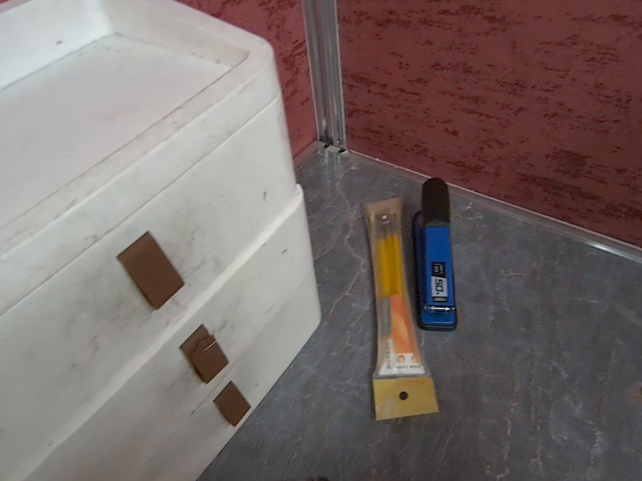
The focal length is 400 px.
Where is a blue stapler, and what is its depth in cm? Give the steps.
Pixel: (432, 221)
Edge pixels: (428, 179), (437, 329)
Apparent span = sqrt((437 - 428)^2 + (329 - 179)^2) = 150 px
Actual span ≈ 15.2 cm
Depth = focal length * actual span / apparent span = 400 * 15.2 / 150 = 40.5 cm
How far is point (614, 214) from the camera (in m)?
0.472
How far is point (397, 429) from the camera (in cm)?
34.1
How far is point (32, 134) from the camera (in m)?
0.237
